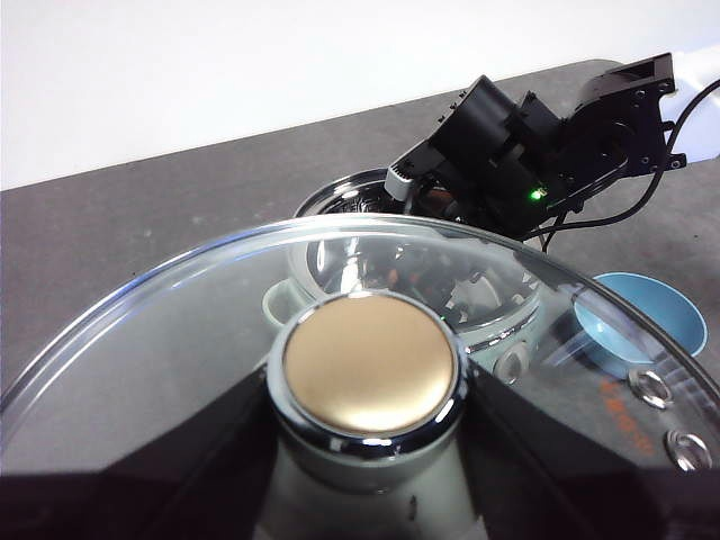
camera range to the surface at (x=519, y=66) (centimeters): 104.0
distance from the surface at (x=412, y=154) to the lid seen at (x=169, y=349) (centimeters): 27.4
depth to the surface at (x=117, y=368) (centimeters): 16.2
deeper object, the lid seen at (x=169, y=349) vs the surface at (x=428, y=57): surface at (x=428, y=57)
